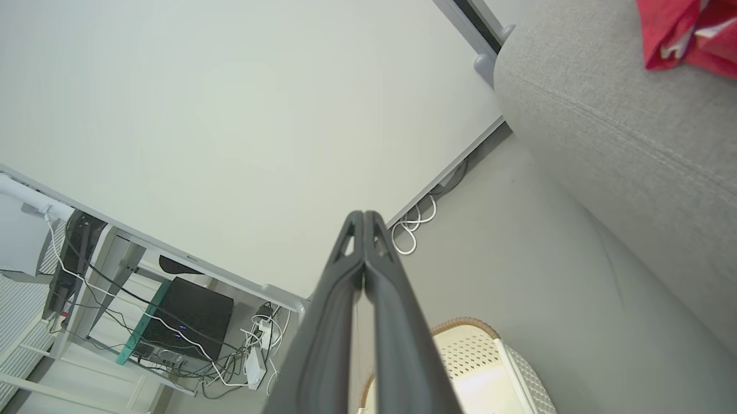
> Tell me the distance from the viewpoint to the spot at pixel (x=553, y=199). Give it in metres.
0.584 m
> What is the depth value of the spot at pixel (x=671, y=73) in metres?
0.174 m
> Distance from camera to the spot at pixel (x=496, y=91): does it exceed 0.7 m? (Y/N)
N
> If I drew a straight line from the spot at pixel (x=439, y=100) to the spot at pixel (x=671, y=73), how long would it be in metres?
0.547 m
